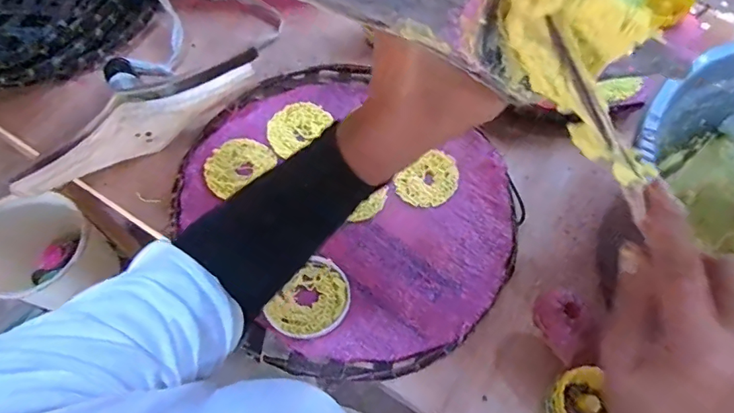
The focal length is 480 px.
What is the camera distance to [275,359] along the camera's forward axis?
472mm

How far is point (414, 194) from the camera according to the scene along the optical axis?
1.847 ft

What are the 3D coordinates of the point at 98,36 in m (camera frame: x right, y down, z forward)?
(-0.343, -0.217, 0.621)

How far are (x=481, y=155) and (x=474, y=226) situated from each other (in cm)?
9.6

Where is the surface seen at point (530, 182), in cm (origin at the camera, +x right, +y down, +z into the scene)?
(20.3, -3.0, 59.8)

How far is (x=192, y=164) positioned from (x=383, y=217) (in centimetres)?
23.0

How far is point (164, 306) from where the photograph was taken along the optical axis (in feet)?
1.039

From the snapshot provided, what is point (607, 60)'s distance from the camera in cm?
22.7

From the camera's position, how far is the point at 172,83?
559mm

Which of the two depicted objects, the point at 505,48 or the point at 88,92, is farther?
the point at 88,92

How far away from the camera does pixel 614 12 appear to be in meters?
0.210

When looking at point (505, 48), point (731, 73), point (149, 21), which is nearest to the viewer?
point (505, 48)

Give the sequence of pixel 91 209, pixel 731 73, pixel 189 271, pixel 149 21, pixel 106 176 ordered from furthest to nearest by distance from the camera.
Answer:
pixel 91 209 > pixel 149 21 > pixel 106 176 > pixel 731 73 > pixel 189 271

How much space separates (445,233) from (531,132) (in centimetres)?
17.9

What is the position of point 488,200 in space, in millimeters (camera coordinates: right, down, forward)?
(142, -7, 565)

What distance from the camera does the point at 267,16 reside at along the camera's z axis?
2.192 feet

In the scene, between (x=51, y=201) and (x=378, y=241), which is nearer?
(x=378, y=241)

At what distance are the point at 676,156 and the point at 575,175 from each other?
0.426 ft

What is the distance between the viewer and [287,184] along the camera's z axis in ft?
1.196

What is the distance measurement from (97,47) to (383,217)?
42.7 cm

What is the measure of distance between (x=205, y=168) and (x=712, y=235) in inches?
22.53

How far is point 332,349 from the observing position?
483mm
